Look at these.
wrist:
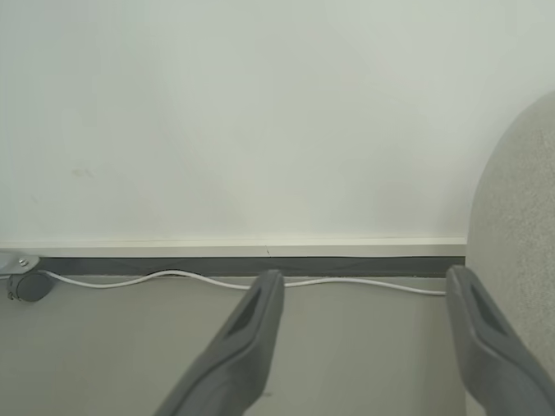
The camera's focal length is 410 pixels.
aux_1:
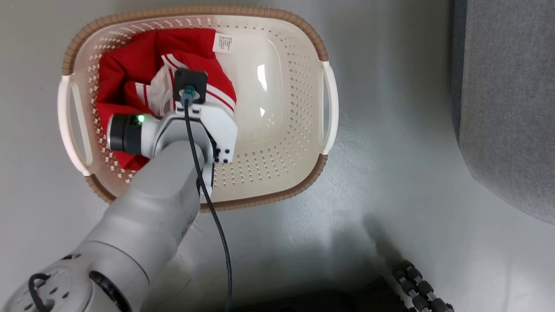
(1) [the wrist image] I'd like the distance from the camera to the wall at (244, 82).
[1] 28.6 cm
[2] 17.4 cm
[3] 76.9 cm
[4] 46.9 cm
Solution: 4
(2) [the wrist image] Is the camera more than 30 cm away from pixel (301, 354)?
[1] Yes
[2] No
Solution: 1
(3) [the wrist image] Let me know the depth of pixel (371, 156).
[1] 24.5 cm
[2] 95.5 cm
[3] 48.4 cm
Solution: 3
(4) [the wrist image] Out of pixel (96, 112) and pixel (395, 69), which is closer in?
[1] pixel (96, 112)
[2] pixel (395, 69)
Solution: 2
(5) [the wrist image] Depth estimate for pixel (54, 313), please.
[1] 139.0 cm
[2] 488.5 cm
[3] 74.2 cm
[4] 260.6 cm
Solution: 3
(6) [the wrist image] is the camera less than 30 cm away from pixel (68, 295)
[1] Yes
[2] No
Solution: 2
